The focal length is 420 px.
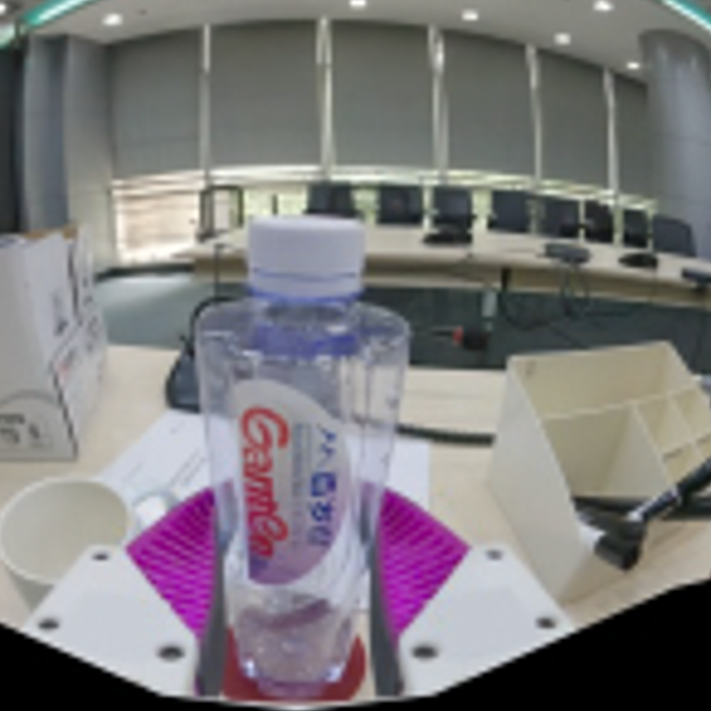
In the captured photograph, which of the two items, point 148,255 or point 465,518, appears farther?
point 148,255

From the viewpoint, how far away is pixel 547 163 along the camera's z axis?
472.5 centimetres

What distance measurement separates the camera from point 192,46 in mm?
3758

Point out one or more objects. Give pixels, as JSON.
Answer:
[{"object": "clear plastic water bottle", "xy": [304, 465]}]

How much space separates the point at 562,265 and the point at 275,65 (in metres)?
4.26

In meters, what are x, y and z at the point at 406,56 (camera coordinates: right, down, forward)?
(0.729, -3.483, 4.087)

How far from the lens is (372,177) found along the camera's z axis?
4.67m

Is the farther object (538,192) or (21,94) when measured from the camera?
(538,192)

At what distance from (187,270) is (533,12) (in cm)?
497.7

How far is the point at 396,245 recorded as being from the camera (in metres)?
1.70

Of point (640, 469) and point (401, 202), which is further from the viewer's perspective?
point (401, 202)

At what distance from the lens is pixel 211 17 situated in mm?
3382

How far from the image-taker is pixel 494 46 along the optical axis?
4.06 m

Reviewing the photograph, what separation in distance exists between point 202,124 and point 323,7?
199.2 centimetres

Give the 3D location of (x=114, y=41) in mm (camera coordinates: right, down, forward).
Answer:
(-2801, -3806, 3444)

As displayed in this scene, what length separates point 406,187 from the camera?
14.669ft

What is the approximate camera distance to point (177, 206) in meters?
4.54

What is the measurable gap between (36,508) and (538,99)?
593.2 cm
